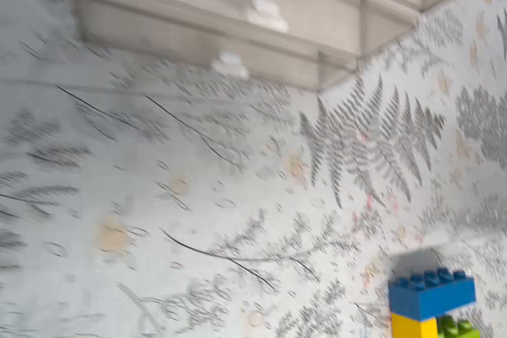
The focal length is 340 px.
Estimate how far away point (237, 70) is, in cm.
19.5
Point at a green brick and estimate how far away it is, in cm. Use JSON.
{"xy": [456, 336], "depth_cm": 25.9}
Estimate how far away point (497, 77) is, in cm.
37.1
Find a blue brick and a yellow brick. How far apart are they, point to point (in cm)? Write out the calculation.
Blue brick: pixel (423, 296), depth ≈ 24.3 cm
Yellow brick: pixel (416, 333), depth ≈ 24.5 cm
Gap across the image ≈ 2.6 cm
Depth gap = 24.5 - 24.3 = 0.2 cm
Straight-line distance = sqrt(gap across the image^2 + depth gap^2) = sqrt(2.6^2 + 0.2^2) = 2.6 cm
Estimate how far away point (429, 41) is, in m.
0.319
